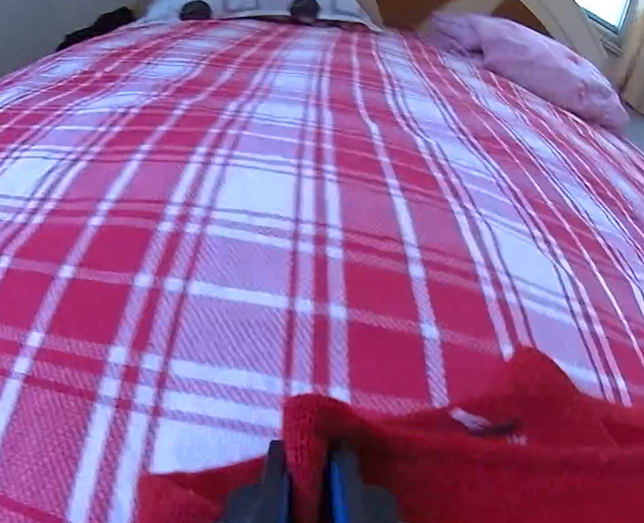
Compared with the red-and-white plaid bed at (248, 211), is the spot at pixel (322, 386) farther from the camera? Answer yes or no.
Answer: No.
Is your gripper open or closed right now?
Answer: My gripper is closed, or nearly so, with red fabric pinched between its fingers.
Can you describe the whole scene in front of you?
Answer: I'm looking across a bed covered in red, pink and white plaid fabric, with a pink pillow-like item near the far right side. A piece of red fabric is in the foreground at my gripper. Part of a window shows in the upper right corner.
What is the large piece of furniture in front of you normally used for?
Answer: Sleeping or resting
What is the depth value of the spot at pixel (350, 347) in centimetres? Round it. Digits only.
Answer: 17
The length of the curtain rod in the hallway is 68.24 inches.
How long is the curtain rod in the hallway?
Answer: The curtain rod in the hallway is 68.24 inches long.
